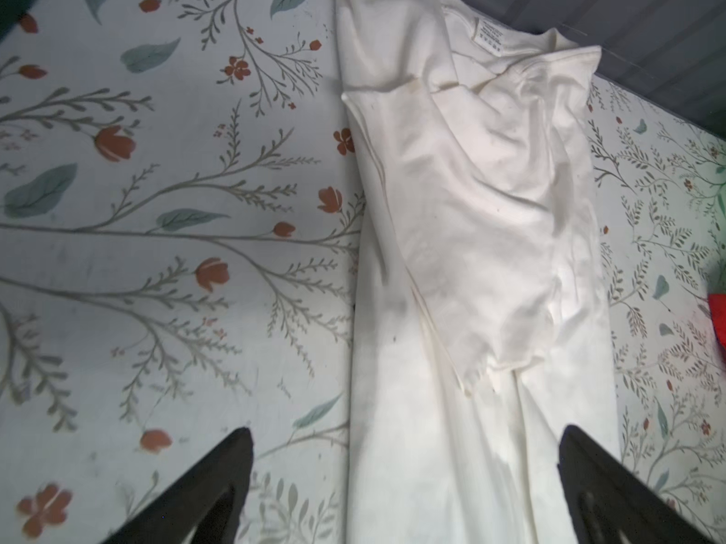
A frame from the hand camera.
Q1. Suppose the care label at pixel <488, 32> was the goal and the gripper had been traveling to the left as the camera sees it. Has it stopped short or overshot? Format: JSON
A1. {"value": "overshot"}

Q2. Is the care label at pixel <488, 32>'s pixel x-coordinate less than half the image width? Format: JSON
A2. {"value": "no"}

